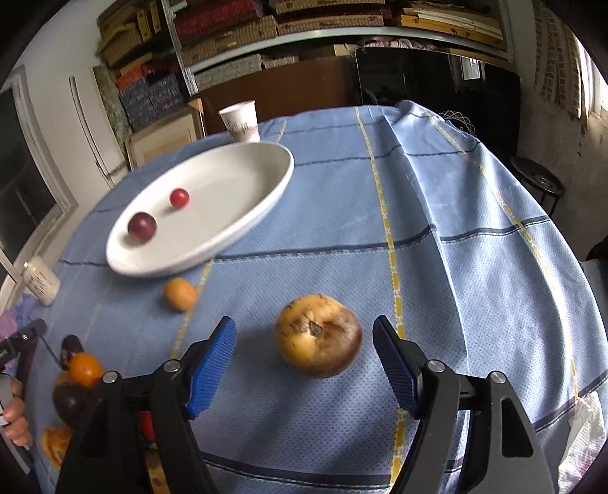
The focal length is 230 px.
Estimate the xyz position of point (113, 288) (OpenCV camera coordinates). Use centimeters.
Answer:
(-23.1, 3.6, 21.0)

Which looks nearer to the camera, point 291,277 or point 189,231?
point 291,277

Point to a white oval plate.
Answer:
(243, 213)

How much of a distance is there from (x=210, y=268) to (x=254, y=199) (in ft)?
0.315

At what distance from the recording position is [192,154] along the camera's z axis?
1.541ft

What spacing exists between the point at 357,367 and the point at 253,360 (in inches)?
2.57

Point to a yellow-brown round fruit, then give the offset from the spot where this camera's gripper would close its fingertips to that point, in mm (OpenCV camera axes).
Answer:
[318,335], offset (5, 0, -21)

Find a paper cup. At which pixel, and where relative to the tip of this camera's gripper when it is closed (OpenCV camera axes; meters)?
(240, 121), offset (-0.123, -0.295, 0.241)

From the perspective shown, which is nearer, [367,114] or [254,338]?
[254,338]

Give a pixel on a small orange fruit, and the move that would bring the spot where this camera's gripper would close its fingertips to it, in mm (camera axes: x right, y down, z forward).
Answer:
(181, 293), offset (-96, -10, 29)

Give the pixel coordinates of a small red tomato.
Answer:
(179, 198)

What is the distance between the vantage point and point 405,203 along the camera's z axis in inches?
7.99

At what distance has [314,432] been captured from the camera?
102mm

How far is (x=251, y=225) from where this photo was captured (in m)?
0.190

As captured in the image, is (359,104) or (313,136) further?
(359,104)

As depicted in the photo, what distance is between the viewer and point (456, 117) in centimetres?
85.0

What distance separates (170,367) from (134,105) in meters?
1.840

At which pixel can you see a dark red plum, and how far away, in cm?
[141, 227], 22.2 cm

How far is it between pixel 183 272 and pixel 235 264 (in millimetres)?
56

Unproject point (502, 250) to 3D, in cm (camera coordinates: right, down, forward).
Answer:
(16.4, -0.8, 14.5)

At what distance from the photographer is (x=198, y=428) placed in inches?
4.26

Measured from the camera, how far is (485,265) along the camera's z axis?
14.2cm

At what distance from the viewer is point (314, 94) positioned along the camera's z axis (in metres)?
0.977
